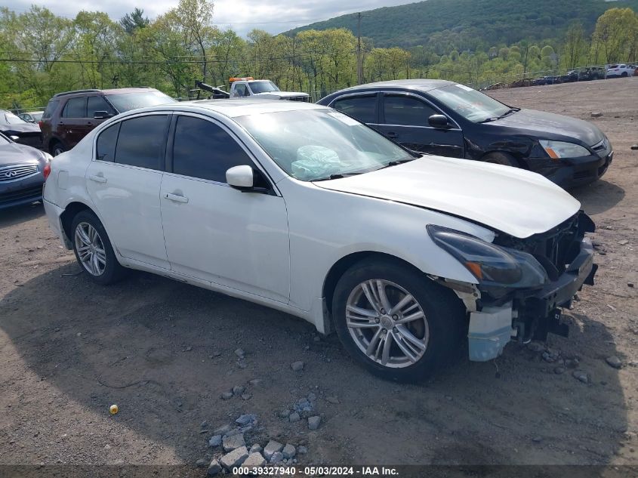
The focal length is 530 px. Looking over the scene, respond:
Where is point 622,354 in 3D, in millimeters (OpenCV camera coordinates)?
(2000, 761, 3512)

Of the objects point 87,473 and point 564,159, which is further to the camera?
point 564,159

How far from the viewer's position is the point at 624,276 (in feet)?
15.3

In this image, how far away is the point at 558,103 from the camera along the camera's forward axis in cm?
2127

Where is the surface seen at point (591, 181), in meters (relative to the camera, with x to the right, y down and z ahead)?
(3.59, -0.75, 7.01)

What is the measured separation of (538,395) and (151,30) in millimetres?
69210

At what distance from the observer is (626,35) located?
77.8 metres

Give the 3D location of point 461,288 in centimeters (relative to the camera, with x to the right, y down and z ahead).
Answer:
(78, 27, 292)

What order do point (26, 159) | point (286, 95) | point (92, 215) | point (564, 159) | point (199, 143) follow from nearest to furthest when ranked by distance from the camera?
1. point (199, 143)
2. point (92, 215)
3. point (564, 159)
4. point (26, 159)
5. point (286, 95)

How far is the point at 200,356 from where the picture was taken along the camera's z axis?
390 cm

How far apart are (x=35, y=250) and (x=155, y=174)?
10.9 feet

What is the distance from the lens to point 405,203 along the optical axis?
3.24 meters

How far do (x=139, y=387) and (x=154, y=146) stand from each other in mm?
2024

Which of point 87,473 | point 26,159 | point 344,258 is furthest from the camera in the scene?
point 26,159

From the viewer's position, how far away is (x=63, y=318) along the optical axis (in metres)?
4.73

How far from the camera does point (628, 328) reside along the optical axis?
150 inches

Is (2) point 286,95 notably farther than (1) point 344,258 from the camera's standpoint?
Yes

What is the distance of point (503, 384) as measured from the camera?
329 cm

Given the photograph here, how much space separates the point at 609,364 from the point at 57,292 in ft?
16.0

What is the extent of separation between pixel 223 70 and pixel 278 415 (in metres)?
67.0

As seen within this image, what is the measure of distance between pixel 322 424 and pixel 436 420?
25.2 inches

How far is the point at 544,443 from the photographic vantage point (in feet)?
9.06

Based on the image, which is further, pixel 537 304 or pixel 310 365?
pixel 310 365
